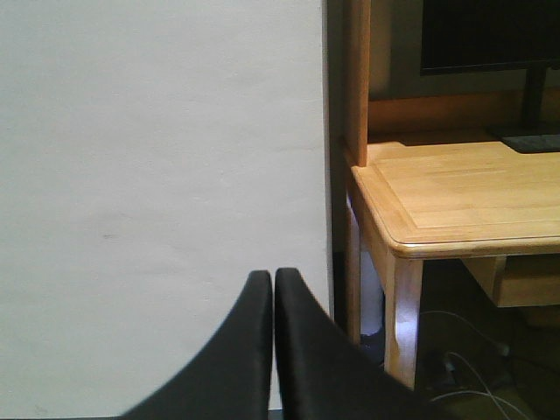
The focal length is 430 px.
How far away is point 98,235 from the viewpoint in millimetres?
896

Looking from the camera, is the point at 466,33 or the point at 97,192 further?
the point at 466,33

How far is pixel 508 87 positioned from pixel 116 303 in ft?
3.305

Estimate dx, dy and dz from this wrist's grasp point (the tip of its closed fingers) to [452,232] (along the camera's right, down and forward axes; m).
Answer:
(0.237, 0.023, 0.454)

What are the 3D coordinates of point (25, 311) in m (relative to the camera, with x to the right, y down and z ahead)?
(-0.545, 0.267, 0.972)

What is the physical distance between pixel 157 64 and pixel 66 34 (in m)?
0.146

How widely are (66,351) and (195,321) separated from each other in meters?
0.316

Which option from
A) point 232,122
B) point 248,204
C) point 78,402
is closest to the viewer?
point 232,122

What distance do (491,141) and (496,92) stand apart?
14.1 centimetres

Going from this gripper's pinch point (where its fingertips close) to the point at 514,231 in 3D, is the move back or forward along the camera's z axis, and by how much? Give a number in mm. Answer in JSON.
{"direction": "forward", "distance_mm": 446}

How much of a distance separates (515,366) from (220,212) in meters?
1.002

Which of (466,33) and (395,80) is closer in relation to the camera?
(466,33)

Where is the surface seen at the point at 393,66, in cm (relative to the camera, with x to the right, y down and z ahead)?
(28.2, -28.9, 101.4)

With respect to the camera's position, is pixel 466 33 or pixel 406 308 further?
pixel 466 33

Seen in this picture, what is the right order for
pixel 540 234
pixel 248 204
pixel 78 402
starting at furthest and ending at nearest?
1. pixel 78 402
2. pixel 248 204
3. pixel 540 234

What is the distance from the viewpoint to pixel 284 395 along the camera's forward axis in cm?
9.7

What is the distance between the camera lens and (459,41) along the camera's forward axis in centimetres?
81.2

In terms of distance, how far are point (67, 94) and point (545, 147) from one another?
0.891 metres

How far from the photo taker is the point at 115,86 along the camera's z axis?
780 millimetres

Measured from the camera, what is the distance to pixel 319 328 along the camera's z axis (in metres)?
0.087

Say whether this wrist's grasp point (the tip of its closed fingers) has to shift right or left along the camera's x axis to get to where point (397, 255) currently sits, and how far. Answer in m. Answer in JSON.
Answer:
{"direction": "right", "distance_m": 0.163}

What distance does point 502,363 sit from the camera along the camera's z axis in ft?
4.171

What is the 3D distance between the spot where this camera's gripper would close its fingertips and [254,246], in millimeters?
782

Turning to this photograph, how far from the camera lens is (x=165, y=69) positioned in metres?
0.766

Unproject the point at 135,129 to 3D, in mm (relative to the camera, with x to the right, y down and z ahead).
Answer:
(-253, -116, 808)

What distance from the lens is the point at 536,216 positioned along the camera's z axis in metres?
0.601

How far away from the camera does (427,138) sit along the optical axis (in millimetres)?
953
